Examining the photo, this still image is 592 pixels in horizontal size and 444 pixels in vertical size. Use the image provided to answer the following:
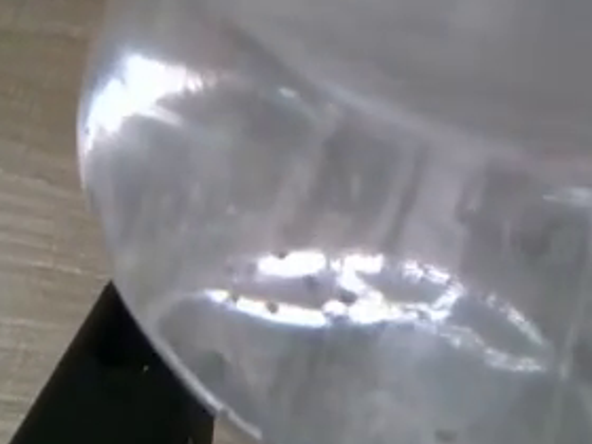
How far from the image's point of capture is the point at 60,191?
21.0cm

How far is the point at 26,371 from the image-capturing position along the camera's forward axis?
0.192 meters

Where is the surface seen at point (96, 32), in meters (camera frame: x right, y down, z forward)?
(-0.066, -0.063, 0.230)

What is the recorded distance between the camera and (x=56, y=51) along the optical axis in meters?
0.227

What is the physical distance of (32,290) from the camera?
20.0 cm

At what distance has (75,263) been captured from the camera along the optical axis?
0.665 feet

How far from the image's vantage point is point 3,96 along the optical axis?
221 millimetres

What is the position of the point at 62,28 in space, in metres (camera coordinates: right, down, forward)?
(-0.077, -0.065, 0.230)

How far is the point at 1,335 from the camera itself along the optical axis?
7.68 inches

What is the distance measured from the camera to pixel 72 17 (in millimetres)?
232

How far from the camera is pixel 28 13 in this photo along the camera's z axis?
231 mm
